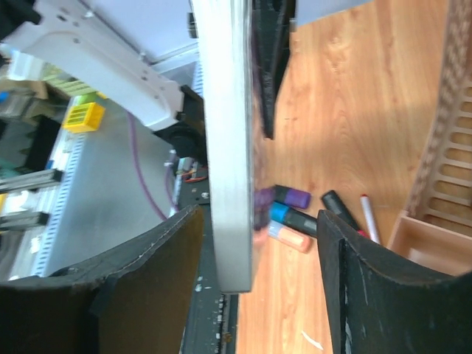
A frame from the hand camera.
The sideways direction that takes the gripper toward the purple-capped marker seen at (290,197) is right.
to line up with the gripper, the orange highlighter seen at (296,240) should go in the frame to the left.
